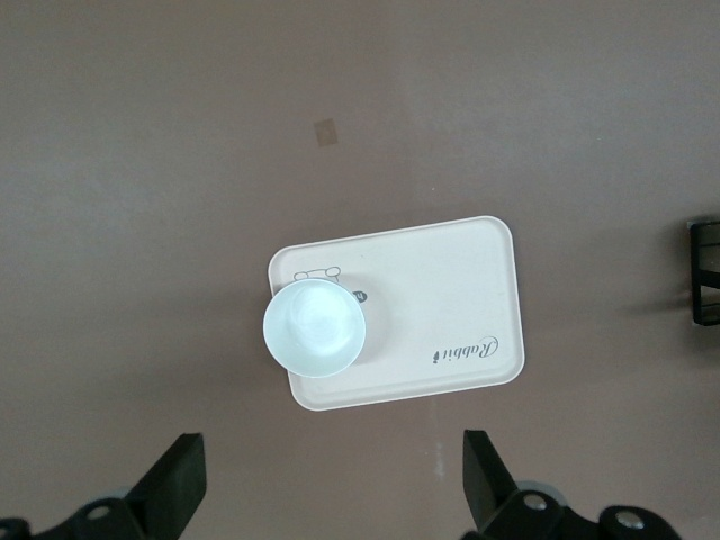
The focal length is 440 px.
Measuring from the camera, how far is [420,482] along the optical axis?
595mm

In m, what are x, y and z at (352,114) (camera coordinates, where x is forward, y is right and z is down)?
(0.521, -0.013, -0.192)

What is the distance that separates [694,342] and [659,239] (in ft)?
0.48

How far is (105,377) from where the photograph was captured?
0.58m

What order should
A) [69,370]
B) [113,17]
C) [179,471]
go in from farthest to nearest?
[69,370], [113,17], [179,471]

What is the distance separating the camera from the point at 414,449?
1.926ft

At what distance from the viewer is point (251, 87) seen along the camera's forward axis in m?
0.52

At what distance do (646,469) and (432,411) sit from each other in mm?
305

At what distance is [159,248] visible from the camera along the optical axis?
0.55 meters

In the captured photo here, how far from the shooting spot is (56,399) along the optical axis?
58.1 cm

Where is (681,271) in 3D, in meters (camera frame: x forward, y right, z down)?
(0.547, 0.402, -0.004)

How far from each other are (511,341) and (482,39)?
14.50 inches

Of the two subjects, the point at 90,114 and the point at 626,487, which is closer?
the point at 90,114

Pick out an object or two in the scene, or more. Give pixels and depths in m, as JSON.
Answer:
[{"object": "beige tray", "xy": [450, 293], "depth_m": 0.552}, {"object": "white bowl", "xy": [315, 327], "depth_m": 0.545}]

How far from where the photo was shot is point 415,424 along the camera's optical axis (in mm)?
582

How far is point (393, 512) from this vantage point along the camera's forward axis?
23.69 inches

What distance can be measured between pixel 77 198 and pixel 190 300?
0.19 meters

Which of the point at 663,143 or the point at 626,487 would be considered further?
the point at 626,487
